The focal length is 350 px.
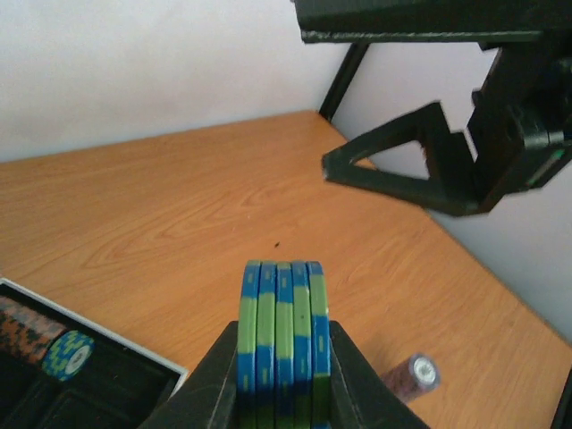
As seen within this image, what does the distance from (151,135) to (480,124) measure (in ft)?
1.787

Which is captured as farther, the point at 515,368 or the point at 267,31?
the point at 267,31

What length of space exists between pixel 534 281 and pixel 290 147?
1.811 ft

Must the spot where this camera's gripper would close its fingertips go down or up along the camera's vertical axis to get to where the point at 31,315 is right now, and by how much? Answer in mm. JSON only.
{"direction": "down", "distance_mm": 57}

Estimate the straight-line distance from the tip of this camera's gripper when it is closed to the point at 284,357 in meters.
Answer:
0.032

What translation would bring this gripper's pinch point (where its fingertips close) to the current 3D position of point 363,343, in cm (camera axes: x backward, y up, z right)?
(-36.9, -13.5, 10.7)

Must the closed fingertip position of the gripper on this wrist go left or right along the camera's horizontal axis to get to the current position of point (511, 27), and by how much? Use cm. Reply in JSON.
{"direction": "right", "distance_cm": 6.1}

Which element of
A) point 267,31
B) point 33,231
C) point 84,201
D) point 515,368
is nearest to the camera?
point 33,231

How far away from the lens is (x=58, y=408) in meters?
0.299

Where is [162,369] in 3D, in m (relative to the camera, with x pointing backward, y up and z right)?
(-0.337, -0.149, -0.117)

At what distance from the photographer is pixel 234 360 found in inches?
2.69

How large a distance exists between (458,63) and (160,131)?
1.876ft

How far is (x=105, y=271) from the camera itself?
1.349 feet

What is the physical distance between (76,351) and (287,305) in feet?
1.064

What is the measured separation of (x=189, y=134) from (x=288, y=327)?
61.2cm

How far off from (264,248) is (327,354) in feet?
1.476

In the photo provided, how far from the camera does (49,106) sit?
1.496ft

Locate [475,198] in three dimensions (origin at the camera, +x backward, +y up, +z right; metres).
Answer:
(-0.172, 0.009, 0.096)

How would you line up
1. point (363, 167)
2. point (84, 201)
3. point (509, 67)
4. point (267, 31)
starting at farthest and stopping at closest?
1. point (267, 31)
2. point (84, 201)
3. point (363, 167)
4. point (509, 67)

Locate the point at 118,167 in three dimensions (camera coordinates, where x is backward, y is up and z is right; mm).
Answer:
(-522, 73, -246)

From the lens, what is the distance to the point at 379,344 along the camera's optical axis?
0.471 m

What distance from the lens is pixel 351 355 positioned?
2.74 inches

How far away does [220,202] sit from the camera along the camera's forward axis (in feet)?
1.792

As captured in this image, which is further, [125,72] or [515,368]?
[515,368]

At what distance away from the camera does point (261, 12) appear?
562 mm

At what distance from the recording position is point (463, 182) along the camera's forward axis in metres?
0.176
